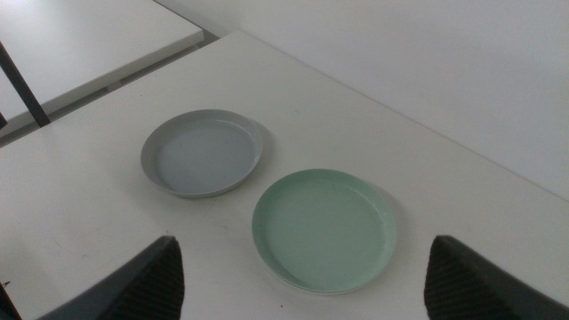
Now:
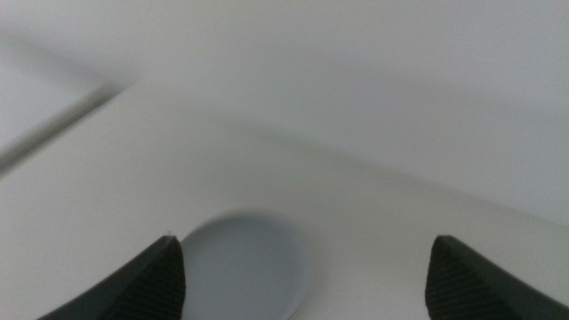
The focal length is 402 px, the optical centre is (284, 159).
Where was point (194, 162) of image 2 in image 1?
[301, 108]
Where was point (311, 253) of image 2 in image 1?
[405, 226]
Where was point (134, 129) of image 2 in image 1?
[249, 65]
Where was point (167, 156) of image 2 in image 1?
[276, 98]
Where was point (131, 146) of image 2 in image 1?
[244, 81]
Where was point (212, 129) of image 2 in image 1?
[323, 78]
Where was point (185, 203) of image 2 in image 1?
[287, 147]
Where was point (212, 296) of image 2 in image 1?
[300, 242]
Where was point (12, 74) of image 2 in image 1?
out of view
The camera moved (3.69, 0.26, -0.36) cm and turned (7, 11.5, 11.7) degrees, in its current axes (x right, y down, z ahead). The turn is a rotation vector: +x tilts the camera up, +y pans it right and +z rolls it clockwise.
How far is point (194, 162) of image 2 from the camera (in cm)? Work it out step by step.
Same point in image 1: (301, 108)
Lens distortion: small
With the camera's turn undone = (301, 108) rotated by (-7, -11.5, -11.7) degrees = (215, 163)
Shift in x = 215 - 194 = 21 px
Pixels from centre = 215 - 284 = -69 px
Depth = (focal length * move right - pixels from centre * move ahead) / shift = (402 * 3.69 - (-69) * (-0.36)) / 21 = (1483.38 - 24.84) / 21 = 1458.54 / 21 = 69.5 cm
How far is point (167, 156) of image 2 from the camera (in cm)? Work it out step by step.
Same point in image 1: (276, 98)
Lens distortion: small
With the camera's turn undone = (276, 98) rotated by (-7, -11.5, -11.7) degrees = (187, 158)
Shift in x = 187 - 167 = 20 px
Pixels from centre = 187 - 284 = -97 px
Depth = (focal length * move right - pixels from centre * move ahead) / shift = (402 * 3.69 - (-97) * (-0.36)) / 20 = (1483.38 - 34.92) / 20 = 1448.46 / 20 = 72.4 cm
